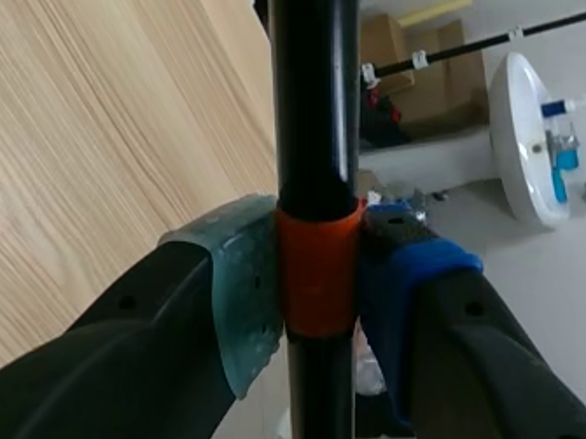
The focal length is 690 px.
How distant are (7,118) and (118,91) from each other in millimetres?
88

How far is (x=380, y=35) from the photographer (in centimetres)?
239.0

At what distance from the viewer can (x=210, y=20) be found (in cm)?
54.5

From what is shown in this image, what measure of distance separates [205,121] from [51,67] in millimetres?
142

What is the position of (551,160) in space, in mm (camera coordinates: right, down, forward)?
(971, -223, 2471)

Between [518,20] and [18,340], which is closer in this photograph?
[18,340]

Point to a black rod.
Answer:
[310,4]

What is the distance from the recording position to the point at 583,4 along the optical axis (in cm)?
246.7

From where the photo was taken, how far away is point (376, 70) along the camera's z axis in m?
1.926

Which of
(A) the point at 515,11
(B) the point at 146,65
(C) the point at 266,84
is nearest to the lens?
(B) the point at 146,65

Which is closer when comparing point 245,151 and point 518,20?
point 245,151

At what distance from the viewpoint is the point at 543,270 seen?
8.209 ft

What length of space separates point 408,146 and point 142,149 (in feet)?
7.050

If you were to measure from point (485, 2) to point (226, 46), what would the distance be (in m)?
2.144

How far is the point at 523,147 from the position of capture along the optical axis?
220.1 cm

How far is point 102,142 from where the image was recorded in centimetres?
42.1

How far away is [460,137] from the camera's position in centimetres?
243.2

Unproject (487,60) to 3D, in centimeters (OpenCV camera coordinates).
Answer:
(78.1, -64.2, 267.6)
